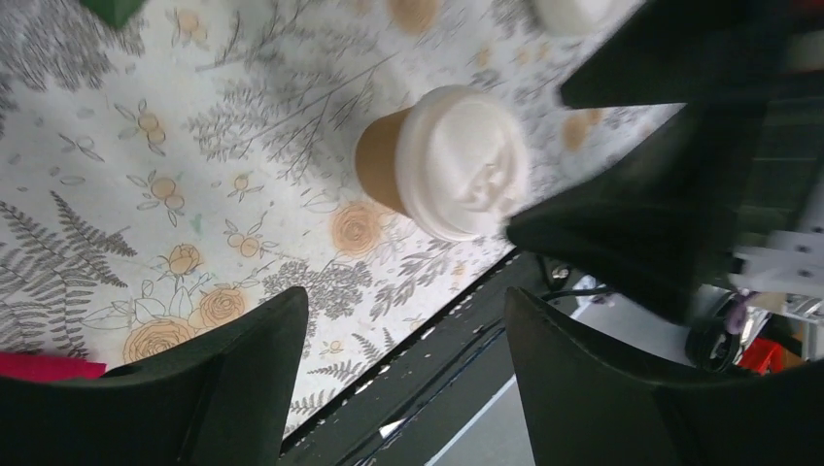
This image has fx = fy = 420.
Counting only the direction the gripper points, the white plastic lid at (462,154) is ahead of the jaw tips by 97 millimetres.
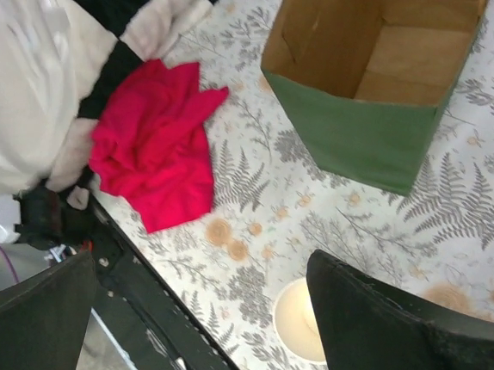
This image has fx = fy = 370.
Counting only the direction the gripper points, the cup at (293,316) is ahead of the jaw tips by 86 millimetres.
